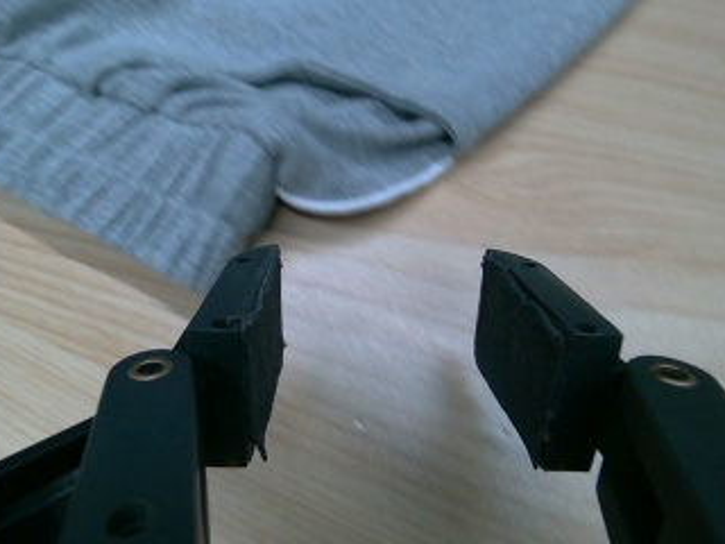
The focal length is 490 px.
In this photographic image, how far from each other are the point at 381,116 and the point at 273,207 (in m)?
0.042

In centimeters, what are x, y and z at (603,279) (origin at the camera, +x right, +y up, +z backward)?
(6.4, -0.2, -13.3)

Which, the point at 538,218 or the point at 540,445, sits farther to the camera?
the point at 538,218

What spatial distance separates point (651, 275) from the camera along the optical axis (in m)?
0.134

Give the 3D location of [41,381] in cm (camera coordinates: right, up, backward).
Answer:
(-7.9, -2.7, -11.8)

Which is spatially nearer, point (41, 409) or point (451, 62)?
point (41, 409)

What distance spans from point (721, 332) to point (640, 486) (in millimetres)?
84

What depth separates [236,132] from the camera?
135 millimetres

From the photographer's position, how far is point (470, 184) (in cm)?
14.9

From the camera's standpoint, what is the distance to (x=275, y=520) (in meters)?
0.103

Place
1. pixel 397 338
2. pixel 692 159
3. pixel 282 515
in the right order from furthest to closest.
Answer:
pixel 692 159
pixel 397 338
pixel 282 515

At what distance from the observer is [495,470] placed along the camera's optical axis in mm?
109

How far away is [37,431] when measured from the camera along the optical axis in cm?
11.2

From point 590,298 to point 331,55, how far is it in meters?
0.107

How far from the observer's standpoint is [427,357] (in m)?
0.122

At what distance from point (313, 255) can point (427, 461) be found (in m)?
0.061

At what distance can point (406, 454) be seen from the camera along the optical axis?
110 mm
